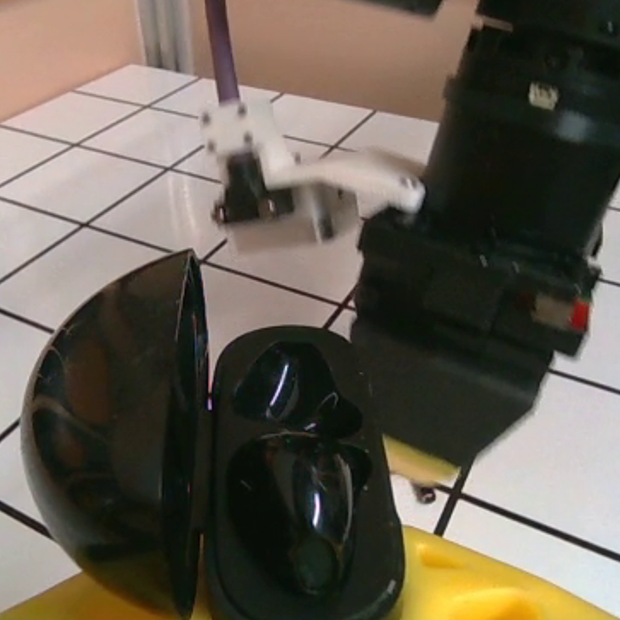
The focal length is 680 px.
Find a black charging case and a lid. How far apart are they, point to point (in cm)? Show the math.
Black charging case: at (253, 591), depth ≈ 6.4 cm
Lid: at (115, 453), depth ≈ 6.5 cm
Gap in the image plane ≈ 1.9 cm
Depth gap = 6.5 − 6.4 = 0.1 cm
Total distance = √(gap in the image plane² + depth gap²) = √(1.9² + 0.1²) = 1.9 cm
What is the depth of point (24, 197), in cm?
51.1
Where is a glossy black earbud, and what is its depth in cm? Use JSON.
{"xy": [318, 518], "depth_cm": 6.3}
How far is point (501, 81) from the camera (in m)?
0.18
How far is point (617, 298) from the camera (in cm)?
40.5
